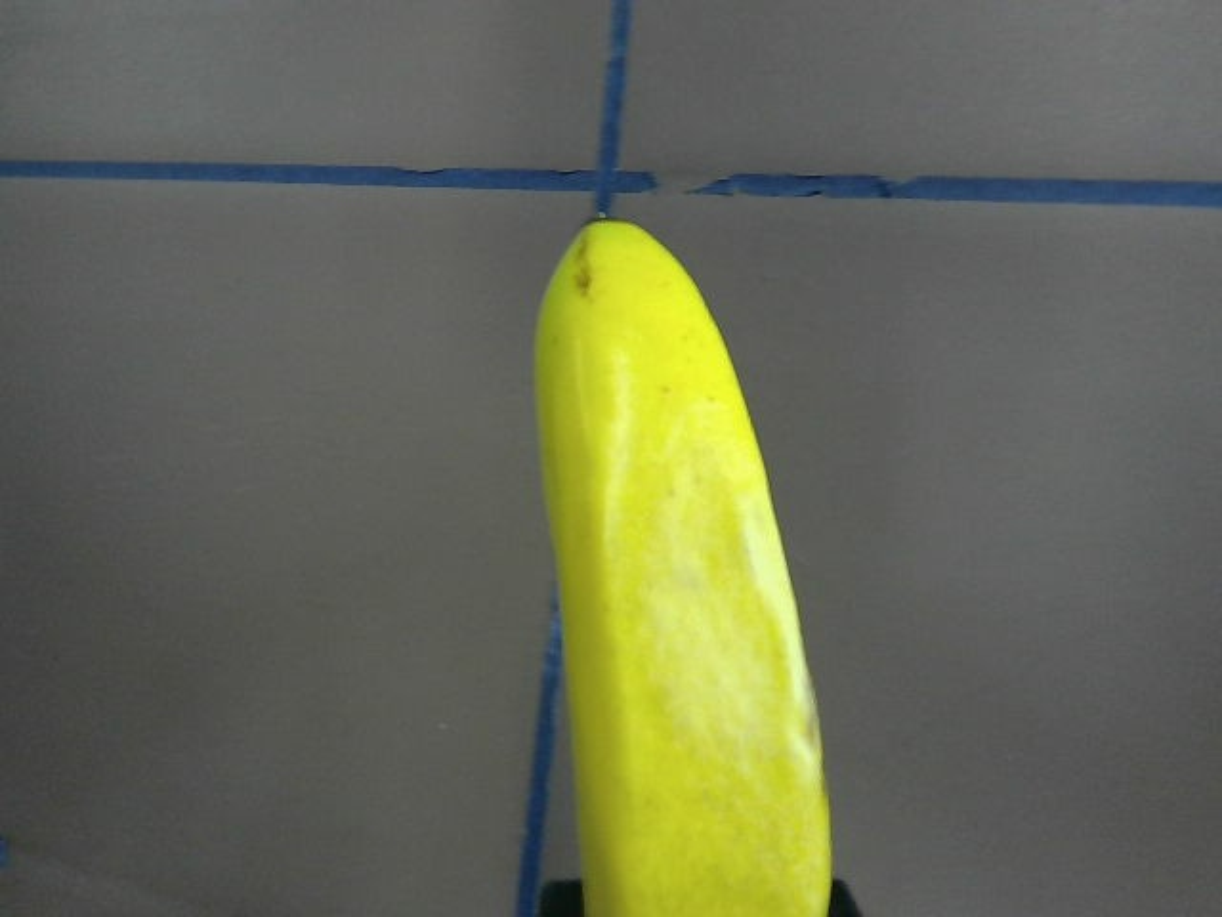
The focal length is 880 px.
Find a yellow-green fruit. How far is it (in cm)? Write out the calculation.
Pixel: (697, 755)
Edge pixels: (560, 583), (784, 561)
Apparent span = sqrt((784 - 560)^2 + (583 - 561)^2) = 225 px
Actual span: about 3.6 cm
Depth = focal length * actual span / apparent span = 880 * 3.6 / 225 = 14.1 cm
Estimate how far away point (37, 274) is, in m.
0.519
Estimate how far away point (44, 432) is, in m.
0.514
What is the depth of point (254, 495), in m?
0.470
